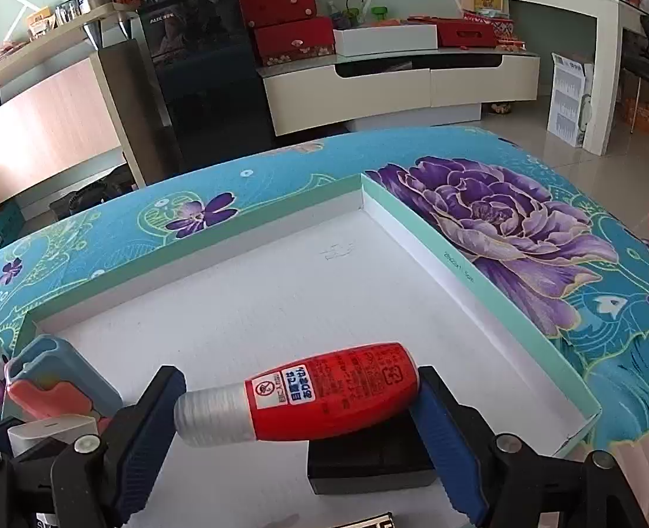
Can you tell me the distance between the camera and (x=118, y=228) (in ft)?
1.031

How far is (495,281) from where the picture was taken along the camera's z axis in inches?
8.30

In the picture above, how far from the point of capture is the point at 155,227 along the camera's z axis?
30.5 cm

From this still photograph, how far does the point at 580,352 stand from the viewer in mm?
161

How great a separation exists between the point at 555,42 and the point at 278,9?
1.645 m

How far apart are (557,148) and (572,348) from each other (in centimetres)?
151.0

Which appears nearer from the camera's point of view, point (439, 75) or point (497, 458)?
point (497, 458)

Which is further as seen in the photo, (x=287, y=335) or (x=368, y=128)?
(x=368, y=128)

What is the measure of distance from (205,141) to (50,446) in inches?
47.50

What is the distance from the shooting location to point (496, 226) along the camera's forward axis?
0.249 metres

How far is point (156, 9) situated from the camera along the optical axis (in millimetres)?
808

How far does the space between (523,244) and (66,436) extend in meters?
0.289

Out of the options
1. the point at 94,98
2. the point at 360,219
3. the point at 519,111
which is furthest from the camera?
the point at 519,111

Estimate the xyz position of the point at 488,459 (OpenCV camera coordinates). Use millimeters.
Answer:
(39, 44, 68)

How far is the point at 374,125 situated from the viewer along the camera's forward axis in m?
1.375

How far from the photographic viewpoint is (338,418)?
0.315ft

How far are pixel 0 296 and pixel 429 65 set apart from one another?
4.852ft

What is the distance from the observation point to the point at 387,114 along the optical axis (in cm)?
134.7

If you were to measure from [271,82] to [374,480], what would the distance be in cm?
122.8

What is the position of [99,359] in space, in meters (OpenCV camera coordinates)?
(-0.150, 0.064, 0.203)

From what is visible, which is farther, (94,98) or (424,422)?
(94,98)

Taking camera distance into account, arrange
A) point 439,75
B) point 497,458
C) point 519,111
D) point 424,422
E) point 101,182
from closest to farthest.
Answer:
point 497,458
point 424,422
point 101,182
point 439,75
point 519,111

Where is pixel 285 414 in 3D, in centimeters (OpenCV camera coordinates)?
(-1.0, 4.2, 9.3)
